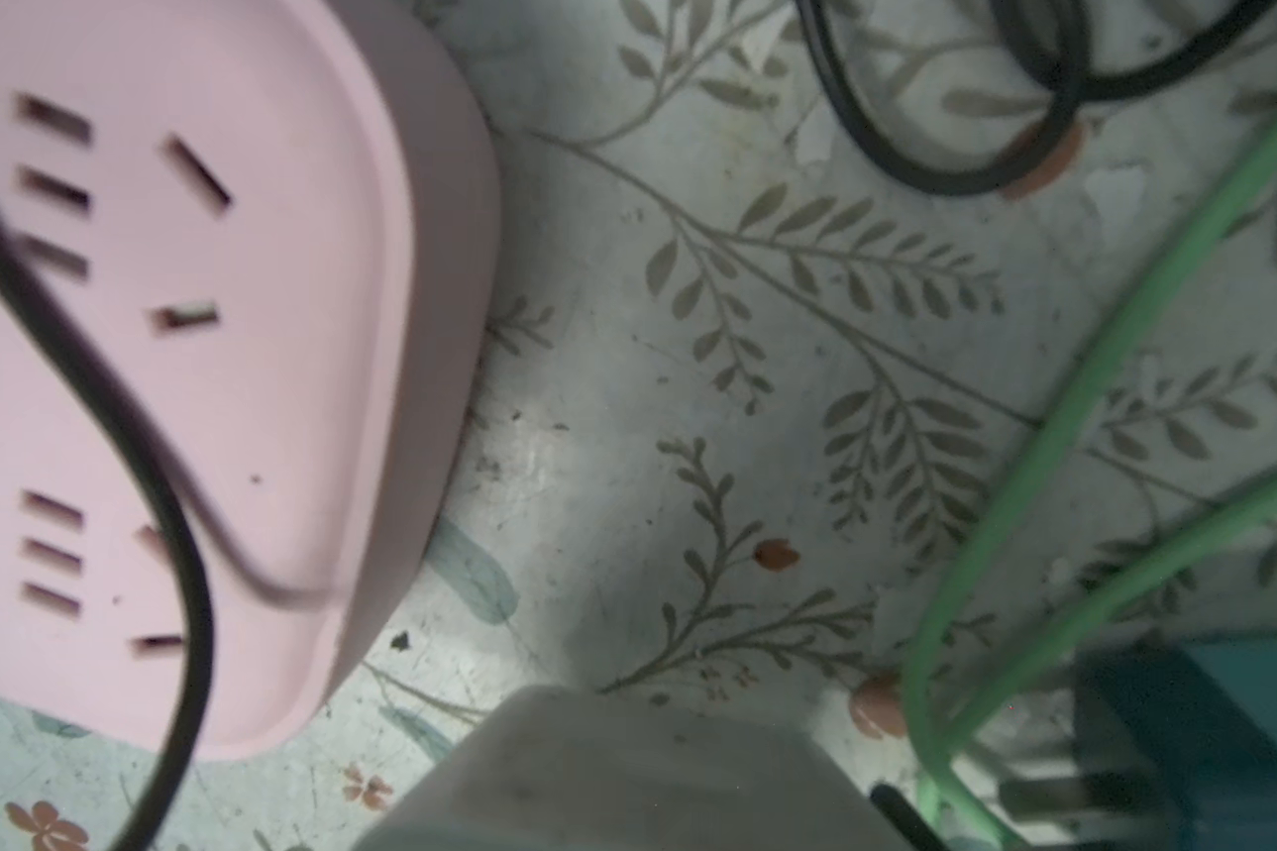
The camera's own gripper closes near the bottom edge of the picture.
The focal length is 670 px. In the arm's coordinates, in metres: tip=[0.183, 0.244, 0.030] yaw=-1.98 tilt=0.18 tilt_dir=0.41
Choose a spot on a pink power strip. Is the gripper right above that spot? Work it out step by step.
Pink power strip: pixel (223, 144)
Where the gripper would land: (668, 702)
Error right in the image ≈ -0.038 m
Error up in the image ≈ 0.083 m
Image right, in the arm's axes = (cos(yaw), sin(yaw)) = (cos(-1.98), sin(-1.98)) = (-0.398, -0.917)
Image up, in the arm's axes = (-sin(yaw), cos(yaw)) = (0.917, -0.398)
Move = error right × image right + error up × image up = -0.038 × (-0.398, -0.917) + 0.083 × (0.917, -0.398) = (0.091, 0.002) m
Target = tip + move = (0.183, 0.244) + (0.091, 0.002) = (0.274, 0.246) m
Distance to move = √(0.091² + 0.002²) = 0.091 m
Lined up (within 0.02 m)? 0.091 ≥ 0.02, so no
